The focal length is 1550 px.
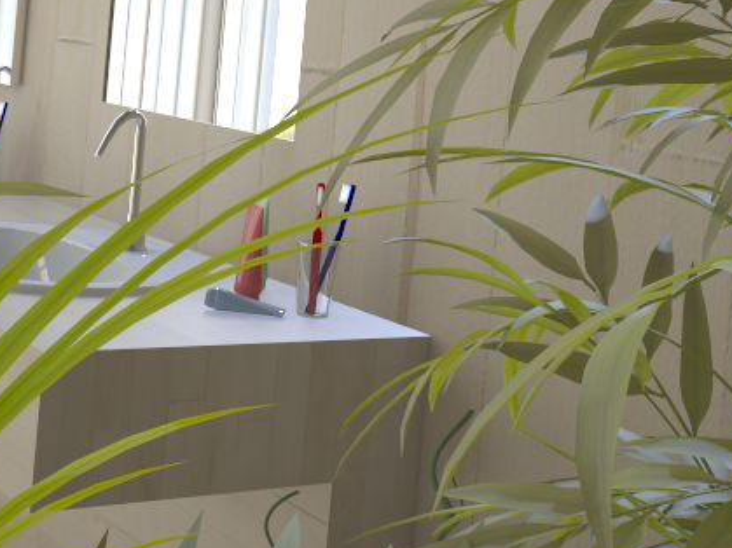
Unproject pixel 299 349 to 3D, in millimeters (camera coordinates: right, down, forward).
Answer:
(-80, 89, 1892)

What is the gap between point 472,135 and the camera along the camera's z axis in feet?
6.33

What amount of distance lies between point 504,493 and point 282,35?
65.9 inches

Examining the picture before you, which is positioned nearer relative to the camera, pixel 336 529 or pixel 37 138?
pixel 336 529

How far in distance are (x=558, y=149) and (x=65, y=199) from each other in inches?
53.5

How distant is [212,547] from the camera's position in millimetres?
2195

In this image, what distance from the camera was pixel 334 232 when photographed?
2.18 m

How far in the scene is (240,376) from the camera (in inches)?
72.8

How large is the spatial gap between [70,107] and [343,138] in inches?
36.0

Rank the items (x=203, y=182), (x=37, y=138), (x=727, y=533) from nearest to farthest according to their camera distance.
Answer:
(x=203, y=182)
(x=727, y=533)
(x=37, y=138)

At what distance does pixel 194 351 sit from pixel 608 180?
1.67ft

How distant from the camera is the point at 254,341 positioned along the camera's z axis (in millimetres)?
1865

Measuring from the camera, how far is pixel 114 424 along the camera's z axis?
1.76 meters

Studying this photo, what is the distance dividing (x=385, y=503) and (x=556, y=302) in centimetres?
115

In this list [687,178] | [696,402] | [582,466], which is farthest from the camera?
[687,178]

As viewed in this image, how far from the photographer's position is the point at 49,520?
264cm

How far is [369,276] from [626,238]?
1.58 ft

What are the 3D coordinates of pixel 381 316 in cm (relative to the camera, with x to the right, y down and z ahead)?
(2, 5, 209)

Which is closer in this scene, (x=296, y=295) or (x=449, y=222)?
(x=449, y=222)

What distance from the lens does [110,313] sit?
1945 mm

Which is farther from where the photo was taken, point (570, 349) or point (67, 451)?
point (67, 451)

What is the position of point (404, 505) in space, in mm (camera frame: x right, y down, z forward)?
(47, 287, 2028)

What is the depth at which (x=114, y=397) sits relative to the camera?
5.77ft
